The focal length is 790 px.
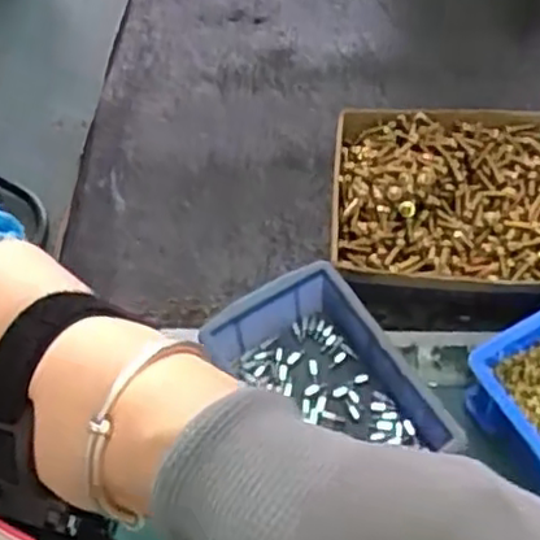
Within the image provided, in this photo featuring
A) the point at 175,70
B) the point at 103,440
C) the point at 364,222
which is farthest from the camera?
the point at 175,70

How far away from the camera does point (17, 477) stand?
0.922ft

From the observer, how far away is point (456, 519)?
0.702 feet

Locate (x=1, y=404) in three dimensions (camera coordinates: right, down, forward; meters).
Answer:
(-0.090, 0.044, 0.273)

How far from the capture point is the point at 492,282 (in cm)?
50.5

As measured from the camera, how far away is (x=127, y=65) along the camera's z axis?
2.227 ft

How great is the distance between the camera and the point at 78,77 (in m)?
0.684

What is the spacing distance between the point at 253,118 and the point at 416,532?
466mm

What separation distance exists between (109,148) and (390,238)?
0.246 metres

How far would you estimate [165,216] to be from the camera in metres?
0.590

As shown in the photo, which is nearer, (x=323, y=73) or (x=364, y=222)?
(x=364, y=222)

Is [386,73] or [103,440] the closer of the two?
[103,440]

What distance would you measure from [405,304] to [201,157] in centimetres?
20.1

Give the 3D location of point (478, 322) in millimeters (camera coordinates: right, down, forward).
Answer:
(140, 34, 533)

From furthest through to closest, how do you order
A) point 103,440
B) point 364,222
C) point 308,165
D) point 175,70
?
point 175,70 > point 308,165 > point 364,222 > point 103,440

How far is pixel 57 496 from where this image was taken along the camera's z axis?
0.924 ft

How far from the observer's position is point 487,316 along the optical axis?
53.1 centimetres

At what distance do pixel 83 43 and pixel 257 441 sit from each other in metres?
0.561

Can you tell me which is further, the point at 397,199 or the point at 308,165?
the point at 308,165

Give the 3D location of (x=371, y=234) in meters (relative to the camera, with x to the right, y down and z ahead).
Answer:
(0.069, -0.025, 0.531)

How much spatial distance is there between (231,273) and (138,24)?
297 millimetres

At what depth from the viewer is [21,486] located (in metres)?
0.283

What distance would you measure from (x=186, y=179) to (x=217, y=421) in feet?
1.303
